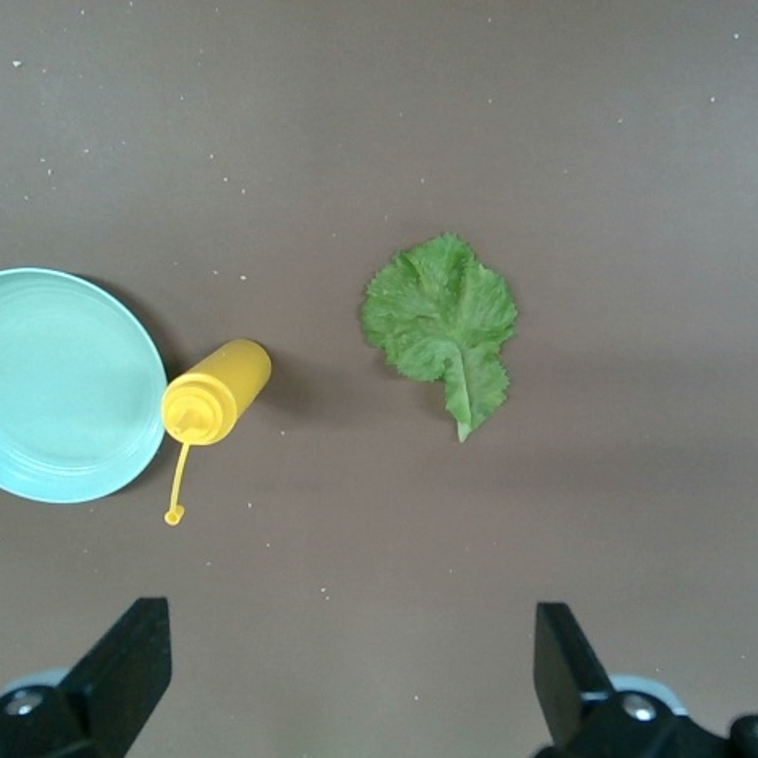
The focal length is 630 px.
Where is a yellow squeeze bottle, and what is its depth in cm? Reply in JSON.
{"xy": [207, 399], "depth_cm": 38.1}
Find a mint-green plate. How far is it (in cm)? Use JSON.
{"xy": [42, 371], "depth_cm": 52.1}
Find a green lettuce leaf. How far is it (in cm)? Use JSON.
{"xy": [439, 313], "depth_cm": 51.1}
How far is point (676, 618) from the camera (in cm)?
59.8
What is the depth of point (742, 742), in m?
0.095
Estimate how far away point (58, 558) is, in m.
0.573
